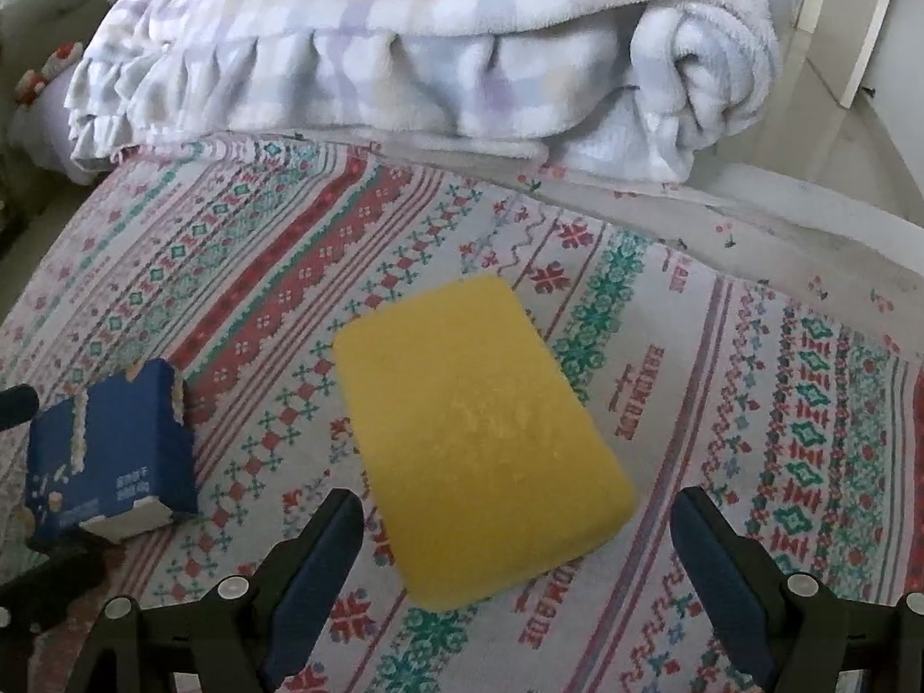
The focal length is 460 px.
**In the real world, how wide is the yellow sponge near <475, 433> in millimetres? No need to be exact.**
Around 58mm, I'd say.

**What is the depth value of the yellow sponge near <475, 433> in millimetres? No need to be exact.**
About 111mm.

